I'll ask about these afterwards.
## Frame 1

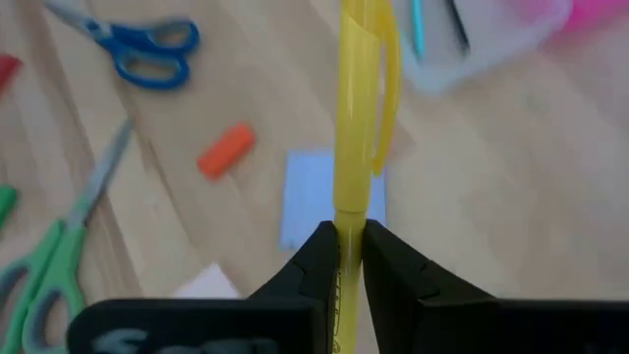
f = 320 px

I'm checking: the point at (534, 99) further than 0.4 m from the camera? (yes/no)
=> no
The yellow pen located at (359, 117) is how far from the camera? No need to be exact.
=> around 0.09 m
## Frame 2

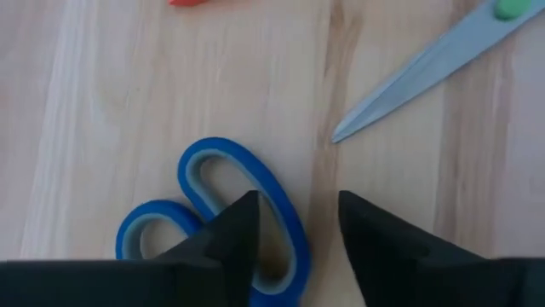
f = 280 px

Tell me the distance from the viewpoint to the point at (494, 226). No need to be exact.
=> around 0.10 m
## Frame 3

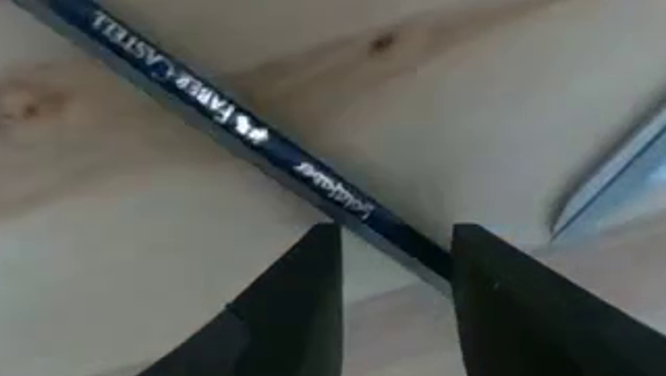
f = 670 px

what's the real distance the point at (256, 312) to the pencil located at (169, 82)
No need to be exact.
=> around 0.04 m
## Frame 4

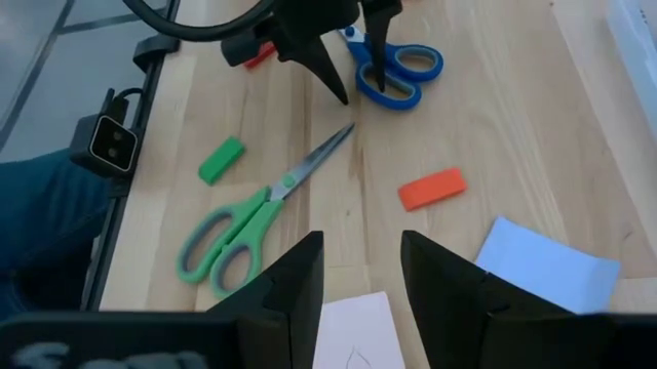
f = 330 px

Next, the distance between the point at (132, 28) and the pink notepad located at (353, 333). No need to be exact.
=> around 2.28 m
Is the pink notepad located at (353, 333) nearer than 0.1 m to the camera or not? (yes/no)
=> no
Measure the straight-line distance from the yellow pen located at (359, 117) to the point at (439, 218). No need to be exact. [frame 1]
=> around 0.17 m
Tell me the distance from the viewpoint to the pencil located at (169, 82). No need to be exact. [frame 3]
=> around 0.10 m
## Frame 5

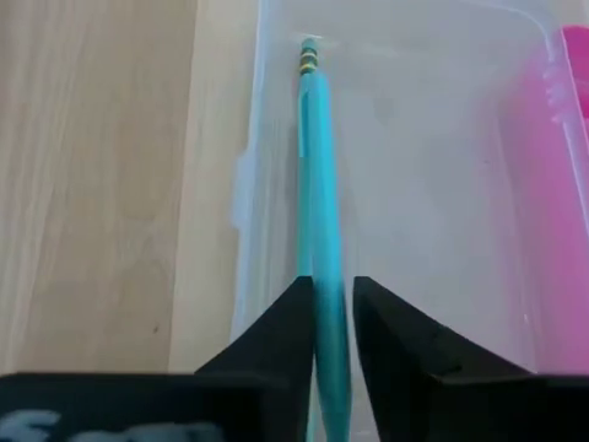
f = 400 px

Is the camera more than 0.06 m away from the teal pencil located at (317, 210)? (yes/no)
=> yes
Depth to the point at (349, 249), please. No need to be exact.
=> around 0.16 m
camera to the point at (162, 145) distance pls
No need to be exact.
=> around 0.16 m
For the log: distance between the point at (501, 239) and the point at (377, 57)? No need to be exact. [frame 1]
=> around 0.20 m
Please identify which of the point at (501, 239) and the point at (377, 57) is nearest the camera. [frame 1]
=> the point at (377, 57)
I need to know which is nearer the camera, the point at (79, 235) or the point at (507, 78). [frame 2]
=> the point at (507, 78)
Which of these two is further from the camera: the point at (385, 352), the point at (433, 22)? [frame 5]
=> the point at (433, 22)
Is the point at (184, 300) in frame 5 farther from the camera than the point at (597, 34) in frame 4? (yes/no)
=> no
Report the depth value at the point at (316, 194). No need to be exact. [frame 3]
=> around 0.11 m
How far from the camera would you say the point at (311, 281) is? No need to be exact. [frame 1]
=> around 0.06 m
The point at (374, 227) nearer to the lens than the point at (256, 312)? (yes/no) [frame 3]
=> no
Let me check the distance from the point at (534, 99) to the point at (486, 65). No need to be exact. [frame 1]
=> around 0.05 m
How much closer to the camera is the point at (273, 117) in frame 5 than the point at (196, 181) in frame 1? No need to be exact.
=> 0.07 m
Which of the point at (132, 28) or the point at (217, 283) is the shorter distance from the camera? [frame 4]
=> the point at (217, 283)
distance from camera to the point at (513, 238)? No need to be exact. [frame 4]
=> around 0.23 m
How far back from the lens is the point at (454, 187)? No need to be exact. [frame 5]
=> around 0.18 m
